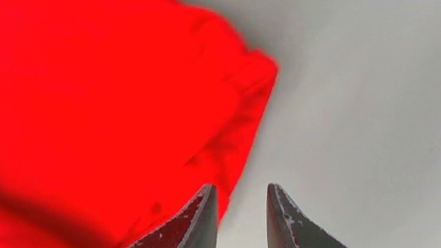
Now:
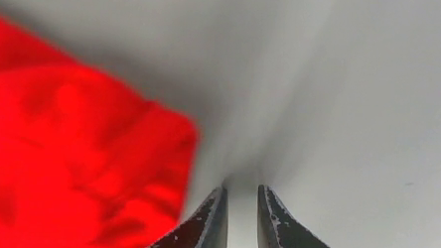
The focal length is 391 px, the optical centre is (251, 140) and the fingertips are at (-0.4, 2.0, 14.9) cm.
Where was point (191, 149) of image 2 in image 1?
[267, 95]
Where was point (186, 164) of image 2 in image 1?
[261, 111]
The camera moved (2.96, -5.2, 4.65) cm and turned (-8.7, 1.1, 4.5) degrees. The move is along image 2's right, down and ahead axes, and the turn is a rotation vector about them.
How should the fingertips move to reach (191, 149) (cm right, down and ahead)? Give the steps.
Same point in image 1: (267, 95)
Lens distortion: small
With the camera's turn undone = (267, 95) rotated by (8.7, -1.1, -4.5) degrees = (254, 33)
Parallax in y = 33 − 149 = -116 px
Pixels from centre = 33 − 140 = -107 px
Depth = (focal length × move down − pixels from centre × move ahead) ÷ parallax = (391 × (-5.2) − (-107) × 4.65) ÷ (-116) = (-2033.2 − (-497.55)) ÷ (-116) = -1535.65 ÷ (-116) = 13.2 cm
Right of the camera = (x − centre x) × depth ÷ focal length = (191 − 251) × 13.2 ÷ 391 = -2.0 cm
Down from the camera = (y − centre y) × depth ÷ focal length = (149 − 140) × 13.2 ÷ 391 = 0.3 cm
From the fingertips = (right, down, depth) − fingertips = (-2.0, 0.3, 13.2) − (-0.4, 2.0, 14.9) = (-1.6, -1.7, -1.7) cm
Would closing now pinch that exact spot? no
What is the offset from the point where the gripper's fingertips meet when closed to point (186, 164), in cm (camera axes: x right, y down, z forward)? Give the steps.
Same point in image 1: (261, 111)
Lens distortion: small
With the camera's turn undone = (261, 111) rotated by (8.7, -1.1, -4.5) degrees = (249, 50)
Parallax in y = 50 − 164 = -114 px
Pixels from centre = 50 − 140 = -90 px
Depth = (focal length × move down − pixels from centre × move ahead) ÷ parallax = (391 × (-5.2) − (-90) × 4.65) ÷ (-114) = (-2033.2 − (-418.5)) ÷ (-114) = -1614.7 ÷ (-114) = 14.2 cm
Right of the camera = (x − centre x) × depth ÷ focal length = (186 − 251) × 14.2 ÷ 391 = -2.4 cm
Down from the camera = (y − centre y) × depth ÷ focal length = (164 − 140) × 14.2 ÷ 391 = 0.9 cm
From the fingertips = (right, down, depth) − fingertips = (-2.4, 0.9, 14.2) − (-0.4, 2.0, 14.9) = (-2.0, -1.1, -0.7) cm
Would closing now pinch that exact spot? maybe
